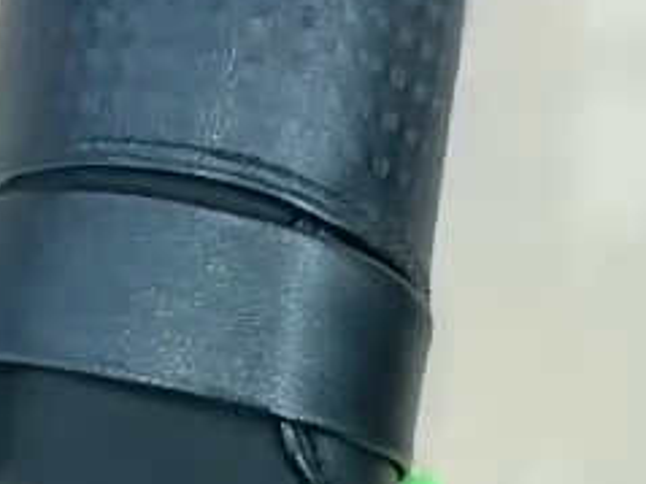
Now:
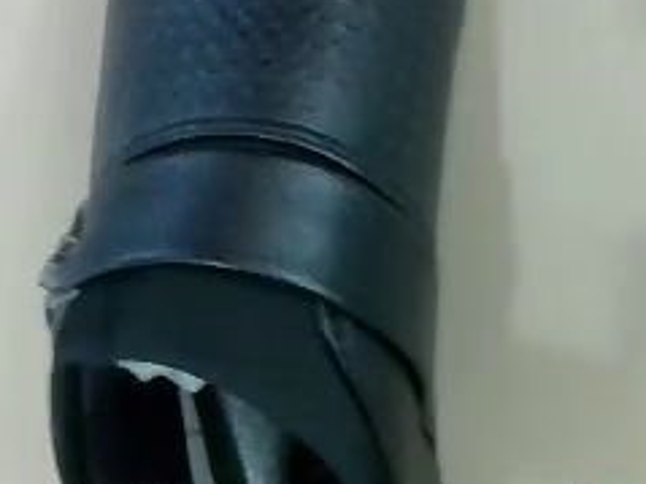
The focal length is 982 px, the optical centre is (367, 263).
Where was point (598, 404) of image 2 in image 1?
hidden
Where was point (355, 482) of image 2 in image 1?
moved
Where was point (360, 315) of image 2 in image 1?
moved
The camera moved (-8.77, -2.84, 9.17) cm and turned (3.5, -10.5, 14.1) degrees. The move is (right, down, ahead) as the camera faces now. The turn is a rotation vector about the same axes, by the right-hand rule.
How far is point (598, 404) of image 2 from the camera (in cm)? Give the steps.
Match in image 1: hidden, so can't triangulate
Depth: about 23.8 cm
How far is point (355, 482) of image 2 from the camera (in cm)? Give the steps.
Match in image 1: it moved, so can't triangulate
Depth: about 15.8 cm
